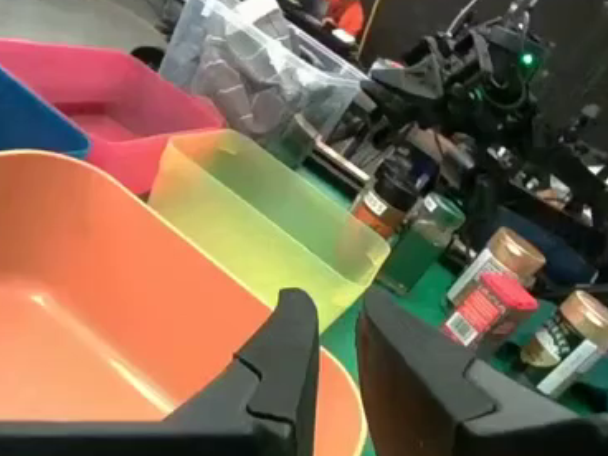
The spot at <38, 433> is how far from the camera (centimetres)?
3.5 centimetres

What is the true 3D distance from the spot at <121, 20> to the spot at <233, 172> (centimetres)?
314.3 centimetres

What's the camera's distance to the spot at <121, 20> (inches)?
126.7 inches

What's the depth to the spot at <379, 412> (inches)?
3.4 inches

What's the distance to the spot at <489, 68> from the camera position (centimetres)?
57.6 centimetres

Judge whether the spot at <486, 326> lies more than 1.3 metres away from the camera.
no

